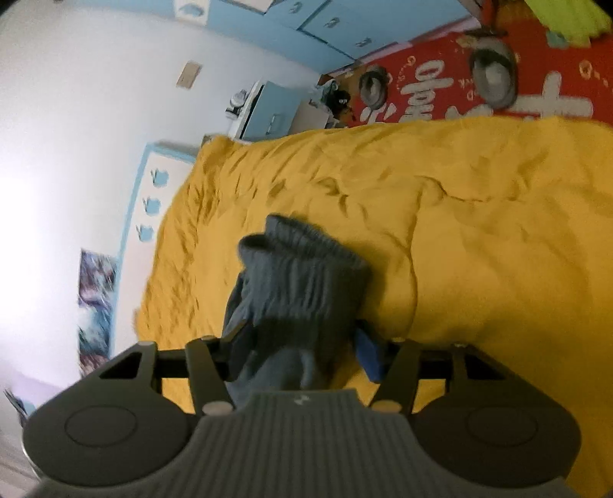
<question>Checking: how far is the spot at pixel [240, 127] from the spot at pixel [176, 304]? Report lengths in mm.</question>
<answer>Approximately 851 millimetres.</answer>
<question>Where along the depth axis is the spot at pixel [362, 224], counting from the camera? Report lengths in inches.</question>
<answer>Roughly 7.2 inches.</answer>
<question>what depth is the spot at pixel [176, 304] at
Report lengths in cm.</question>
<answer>Roughly 105.0 centimetres from the viewpoint.</answer>
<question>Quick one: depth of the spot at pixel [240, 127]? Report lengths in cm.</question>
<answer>About 125.2 centimetres.</answer>
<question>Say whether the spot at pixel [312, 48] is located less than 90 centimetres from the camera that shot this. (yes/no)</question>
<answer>no</answer>
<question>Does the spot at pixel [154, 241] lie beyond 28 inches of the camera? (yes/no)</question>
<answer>yes</answer>
